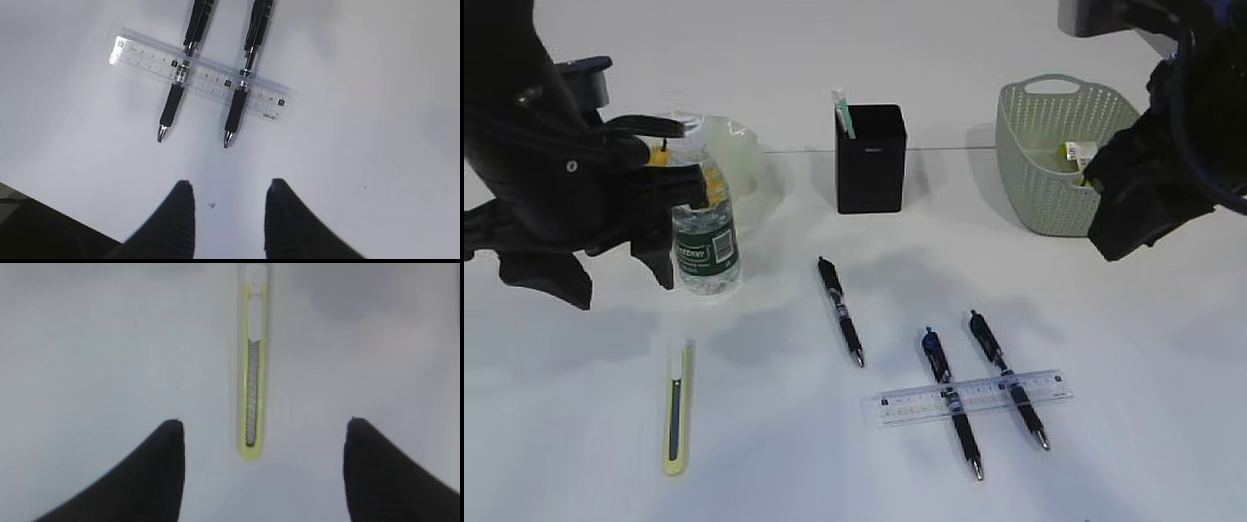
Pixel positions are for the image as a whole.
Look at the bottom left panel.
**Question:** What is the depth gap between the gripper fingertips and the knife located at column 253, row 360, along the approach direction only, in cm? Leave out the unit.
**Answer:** 13.3

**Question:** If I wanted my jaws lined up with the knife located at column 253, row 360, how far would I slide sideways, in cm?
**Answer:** left by 0.6

